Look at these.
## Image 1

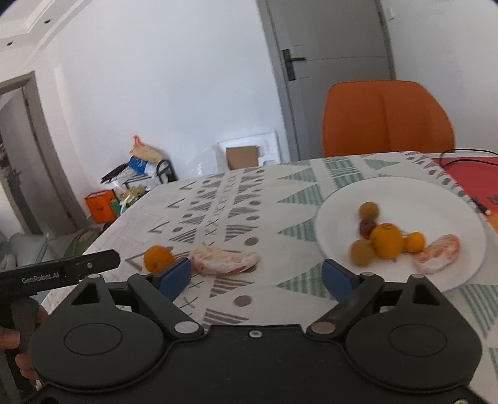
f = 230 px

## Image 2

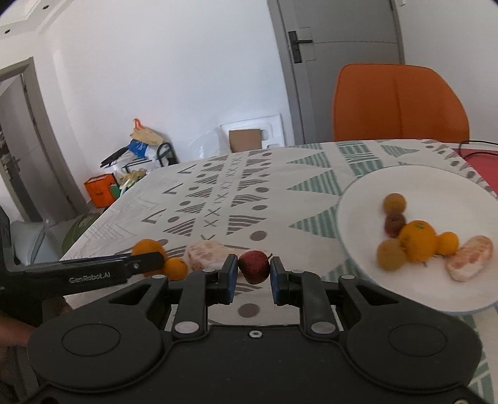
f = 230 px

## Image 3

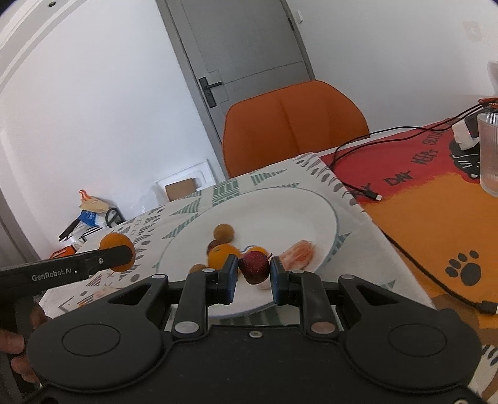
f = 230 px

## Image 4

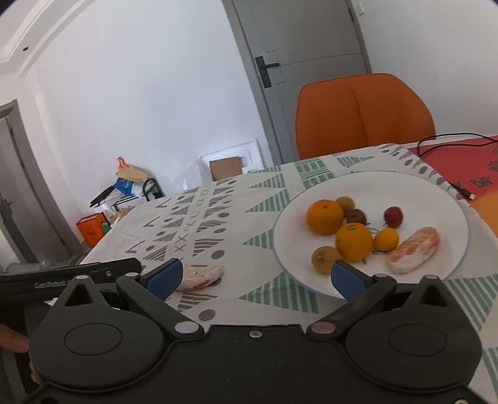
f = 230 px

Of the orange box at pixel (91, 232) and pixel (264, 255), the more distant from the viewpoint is the orange box at pixel (91, 232).
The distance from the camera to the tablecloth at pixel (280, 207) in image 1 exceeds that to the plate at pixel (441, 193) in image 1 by 12.2 cm.
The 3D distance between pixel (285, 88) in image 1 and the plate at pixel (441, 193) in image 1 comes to 146.6 cm.
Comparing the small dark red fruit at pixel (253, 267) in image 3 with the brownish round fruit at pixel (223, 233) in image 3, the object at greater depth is the brownish round fruit.
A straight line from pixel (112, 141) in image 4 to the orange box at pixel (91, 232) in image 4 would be 106.4 cm long.
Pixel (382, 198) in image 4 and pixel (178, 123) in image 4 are 168.8 cm apart.
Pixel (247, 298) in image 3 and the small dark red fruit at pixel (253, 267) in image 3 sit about 9.5 cm from each other.
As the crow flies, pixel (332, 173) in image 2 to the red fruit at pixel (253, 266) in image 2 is 25.1 cm.
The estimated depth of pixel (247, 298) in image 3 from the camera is 20.7 cm.
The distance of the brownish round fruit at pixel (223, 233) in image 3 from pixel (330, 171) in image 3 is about 18.9 cm.
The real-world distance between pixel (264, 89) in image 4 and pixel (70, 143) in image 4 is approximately 197.1 cm.
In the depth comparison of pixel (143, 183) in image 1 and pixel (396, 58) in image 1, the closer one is pixel (396, 58) in image 1.
